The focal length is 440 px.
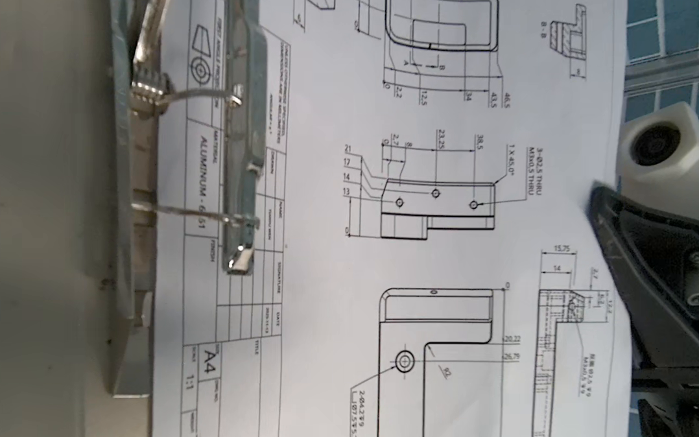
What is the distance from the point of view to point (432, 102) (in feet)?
0.621

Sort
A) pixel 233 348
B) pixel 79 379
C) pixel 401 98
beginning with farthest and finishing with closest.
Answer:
1. pixel 401 98
2. pixel 233 348
3. pixel 79 379

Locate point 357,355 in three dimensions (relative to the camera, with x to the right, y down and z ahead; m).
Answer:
(0.002, 0.049, 0.161)

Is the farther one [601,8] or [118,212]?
[601,8]

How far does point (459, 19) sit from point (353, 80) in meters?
0.057

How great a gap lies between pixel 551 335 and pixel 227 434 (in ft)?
0.462

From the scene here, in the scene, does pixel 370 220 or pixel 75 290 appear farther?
pixel 370 220

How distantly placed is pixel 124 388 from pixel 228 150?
6.3cm

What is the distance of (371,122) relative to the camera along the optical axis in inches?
6.81

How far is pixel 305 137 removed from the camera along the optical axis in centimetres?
15.2

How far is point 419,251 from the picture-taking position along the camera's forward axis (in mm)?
179

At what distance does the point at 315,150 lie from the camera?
155 mm

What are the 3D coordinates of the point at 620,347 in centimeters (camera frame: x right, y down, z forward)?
(11.1, 5.3, 19.7)

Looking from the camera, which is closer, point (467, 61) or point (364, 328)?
point (364, 328)

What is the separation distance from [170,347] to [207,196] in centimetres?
3.9

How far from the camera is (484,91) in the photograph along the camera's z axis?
20.0cm

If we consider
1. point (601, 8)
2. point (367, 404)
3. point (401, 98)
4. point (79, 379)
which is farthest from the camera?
point (601, 8)

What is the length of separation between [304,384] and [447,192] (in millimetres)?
92

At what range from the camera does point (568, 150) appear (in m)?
0.208

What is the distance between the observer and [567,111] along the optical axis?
211 mm

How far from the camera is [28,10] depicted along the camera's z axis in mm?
83

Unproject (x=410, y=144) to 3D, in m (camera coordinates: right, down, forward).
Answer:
(0.022, -0.024, 0.182)

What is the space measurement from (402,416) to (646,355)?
107 millimetres
